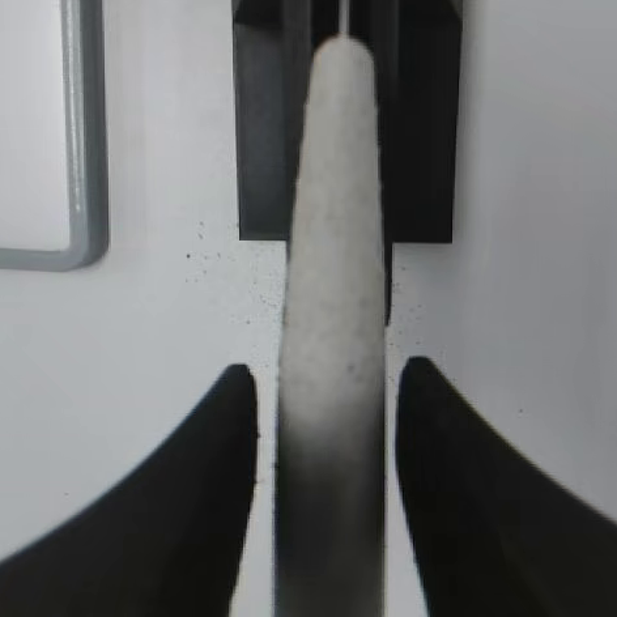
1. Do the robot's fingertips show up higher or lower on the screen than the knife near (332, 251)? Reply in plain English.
In the picture, the robot's fingertips appear lower than the knife near (332, 251).
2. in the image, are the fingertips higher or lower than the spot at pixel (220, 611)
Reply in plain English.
In the image, the fingertips appear higher than the spot at pixel (220, 611).
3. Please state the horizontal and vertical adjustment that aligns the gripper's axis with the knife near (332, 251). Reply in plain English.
In its own frame, the gripper should go toward the knife near (332, 251) by 0.001 m right and 0.037 m up.
